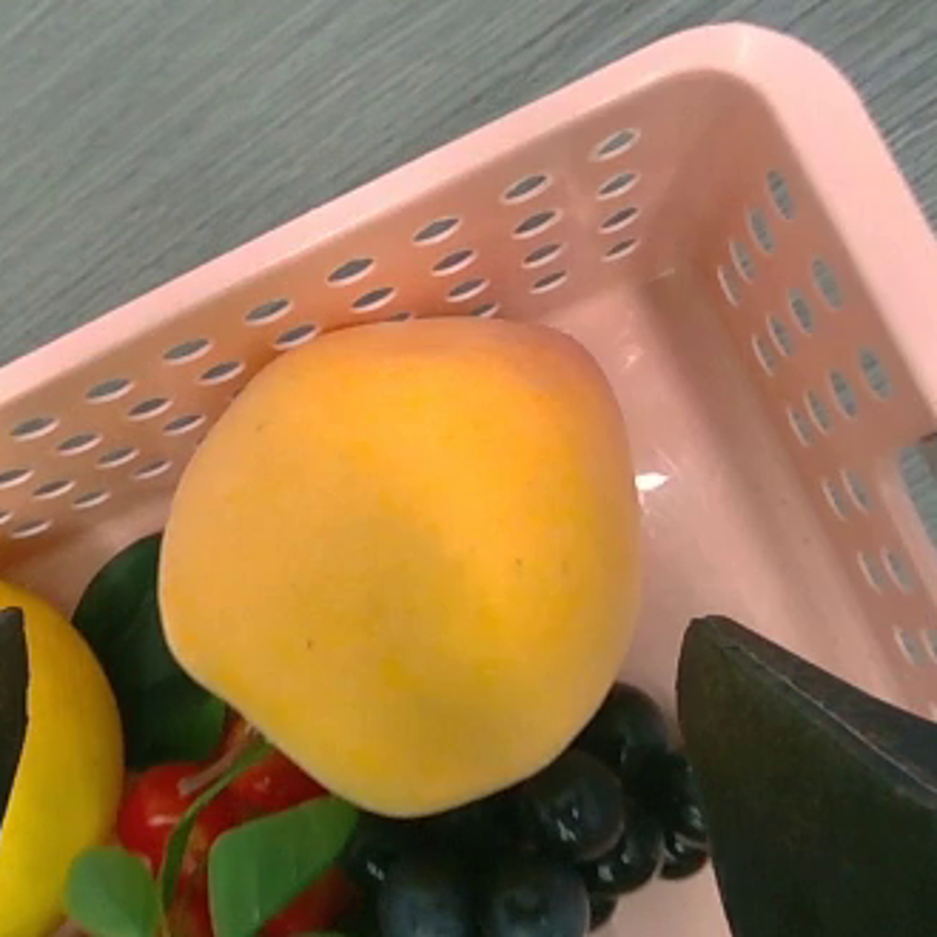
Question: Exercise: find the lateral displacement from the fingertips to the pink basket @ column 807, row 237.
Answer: 6.5 cm to the right

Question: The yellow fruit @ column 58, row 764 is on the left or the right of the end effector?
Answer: left

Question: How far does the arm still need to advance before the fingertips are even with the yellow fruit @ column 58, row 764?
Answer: around 1.1 cm

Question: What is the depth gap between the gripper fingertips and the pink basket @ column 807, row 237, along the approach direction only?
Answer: around 4.9 cm

